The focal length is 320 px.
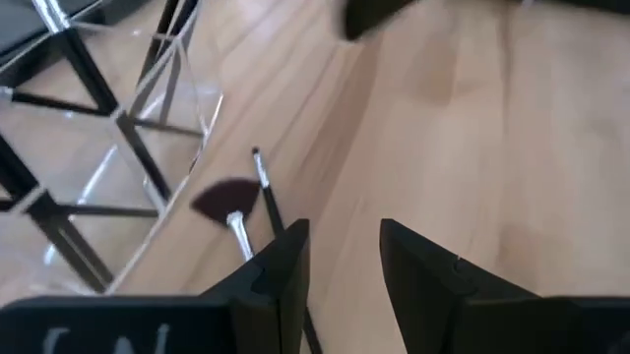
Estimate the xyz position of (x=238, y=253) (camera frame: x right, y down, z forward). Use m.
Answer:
(-0.046, 0.043, 0.186)

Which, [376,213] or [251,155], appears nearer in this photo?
[376,213]

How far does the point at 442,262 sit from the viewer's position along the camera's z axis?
0.238 ft

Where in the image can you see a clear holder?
[148, 128]

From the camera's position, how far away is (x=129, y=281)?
0.567 feet

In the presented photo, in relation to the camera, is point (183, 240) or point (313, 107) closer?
point (183, 240)

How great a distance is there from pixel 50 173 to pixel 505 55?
41.2cm

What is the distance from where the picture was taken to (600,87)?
30.4 cm

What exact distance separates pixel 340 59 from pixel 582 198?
0.743ft

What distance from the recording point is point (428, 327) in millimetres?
71

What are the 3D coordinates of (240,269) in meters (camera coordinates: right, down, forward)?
(-0.017, 0.020, 0.070)

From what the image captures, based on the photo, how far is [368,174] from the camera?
22.6 centimetres

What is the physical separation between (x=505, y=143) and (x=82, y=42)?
0.293m

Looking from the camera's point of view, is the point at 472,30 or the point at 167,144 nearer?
the point at 167,144

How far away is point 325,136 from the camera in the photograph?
9.68 inches

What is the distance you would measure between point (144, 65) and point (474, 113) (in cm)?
28.6

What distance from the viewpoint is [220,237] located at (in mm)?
191

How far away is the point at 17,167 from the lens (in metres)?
0.143
